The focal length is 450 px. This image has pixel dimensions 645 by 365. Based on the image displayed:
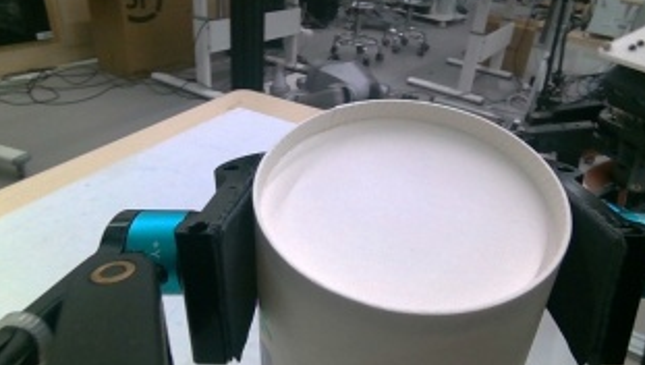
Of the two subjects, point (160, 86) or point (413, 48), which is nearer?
point (160, 86)

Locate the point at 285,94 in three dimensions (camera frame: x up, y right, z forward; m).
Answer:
(0.439, -0.181, 2.263)

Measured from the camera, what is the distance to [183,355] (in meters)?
0.305

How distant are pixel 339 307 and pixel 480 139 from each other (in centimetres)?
5.3

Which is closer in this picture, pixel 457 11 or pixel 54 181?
pixel 54 181

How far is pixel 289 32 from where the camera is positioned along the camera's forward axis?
2.694 metres

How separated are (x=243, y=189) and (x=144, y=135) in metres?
0.562

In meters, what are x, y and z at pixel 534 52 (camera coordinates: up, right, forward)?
(0.898, 1.465, 3.011)

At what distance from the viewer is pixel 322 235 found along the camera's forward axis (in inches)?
3.17

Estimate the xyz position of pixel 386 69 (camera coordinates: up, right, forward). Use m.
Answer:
(0.794, 0.456, 3.140)

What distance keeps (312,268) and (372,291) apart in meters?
0.011

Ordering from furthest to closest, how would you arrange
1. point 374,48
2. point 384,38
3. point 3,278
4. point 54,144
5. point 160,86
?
1. point 384,38
2. point 374,48
3. point 160,86
4. point 54,144
5. point 3,278

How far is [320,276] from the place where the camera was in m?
0.074

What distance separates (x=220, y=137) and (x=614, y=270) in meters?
0.550

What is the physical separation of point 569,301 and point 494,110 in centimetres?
269.5

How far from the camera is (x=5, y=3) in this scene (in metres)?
2.320

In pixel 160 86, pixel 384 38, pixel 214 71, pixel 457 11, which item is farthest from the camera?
pixel 457 11

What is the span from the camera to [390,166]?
0.093 m

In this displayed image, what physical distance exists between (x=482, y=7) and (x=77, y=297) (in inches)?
108.57

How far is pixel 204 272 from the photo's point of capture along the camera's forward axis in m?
0.077

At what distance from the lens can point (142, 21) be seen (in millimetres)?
2426

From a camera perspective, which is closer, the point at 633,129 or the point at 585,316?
the point at 585,316

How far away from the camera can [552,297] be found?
9.0 cm
